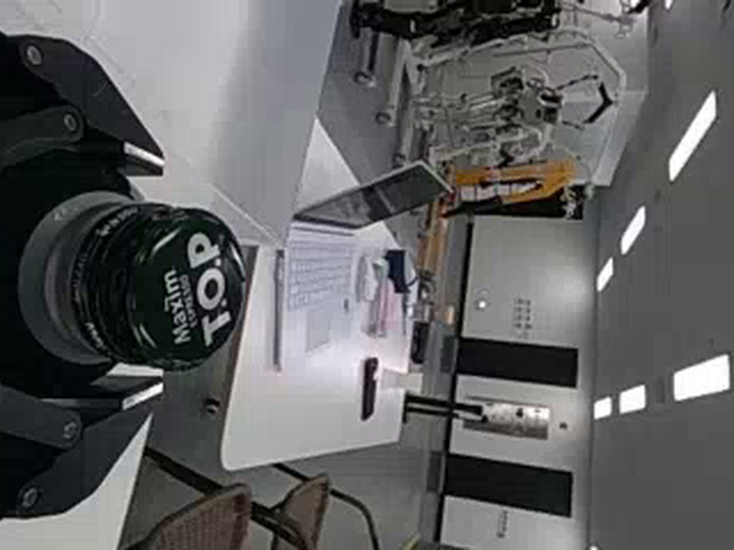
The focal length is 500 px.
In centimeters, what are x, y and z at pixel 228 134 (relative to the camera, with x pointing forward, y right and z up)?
(40.1, -11.2, 11.4)

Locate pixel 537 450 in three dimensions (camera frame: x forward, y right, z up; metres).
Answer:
(7.282, 2.511, -2.583)

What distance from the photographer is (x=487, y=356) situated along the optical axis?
7.487m

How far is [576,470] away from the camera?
710.6cm

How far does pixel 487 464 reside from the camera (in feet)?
24.054

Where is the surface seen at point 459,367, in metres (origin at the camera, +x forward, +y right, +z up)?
(7.541, 1.406, -1.408)

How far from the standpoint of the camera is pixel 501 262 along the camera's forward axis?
300.30 inches

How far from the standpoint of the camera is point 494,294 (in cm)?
758.4

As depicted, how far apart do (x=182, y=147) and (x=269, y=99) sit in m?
0.089

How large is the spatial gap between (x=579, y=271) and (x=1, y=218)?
805.8cm

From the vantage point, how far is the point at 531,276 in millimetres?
7568

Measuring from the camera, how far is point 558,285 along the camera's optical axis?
24.583 ft

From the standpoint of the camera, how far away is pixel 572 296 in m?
7.440

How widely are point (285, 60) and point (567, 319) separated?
7.645 m

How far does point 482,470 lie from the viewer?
730.4cm
